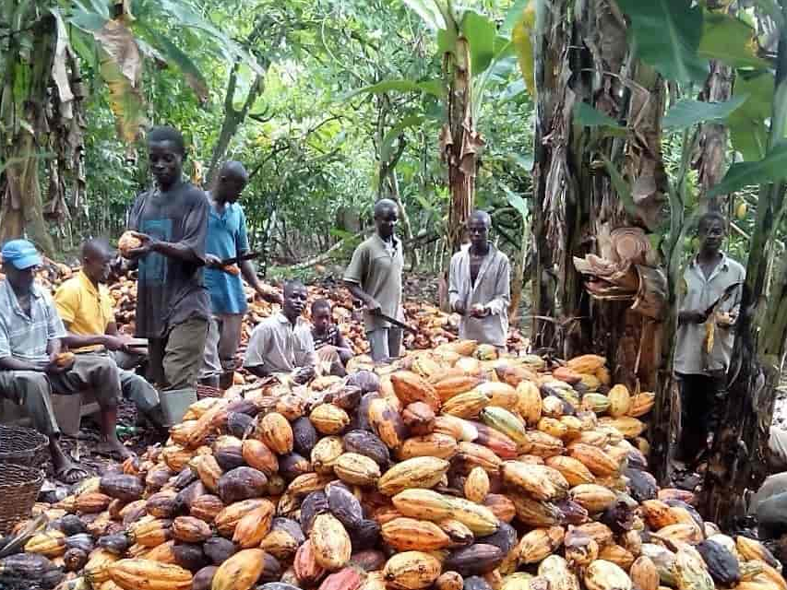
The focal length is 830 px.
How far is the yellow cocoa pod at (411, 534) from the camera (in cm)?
213.7
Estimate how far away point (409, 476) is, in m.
2.242
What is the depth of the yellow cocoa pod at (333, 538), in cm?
211.3
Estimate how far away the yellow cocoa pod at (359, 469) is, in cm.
226.4
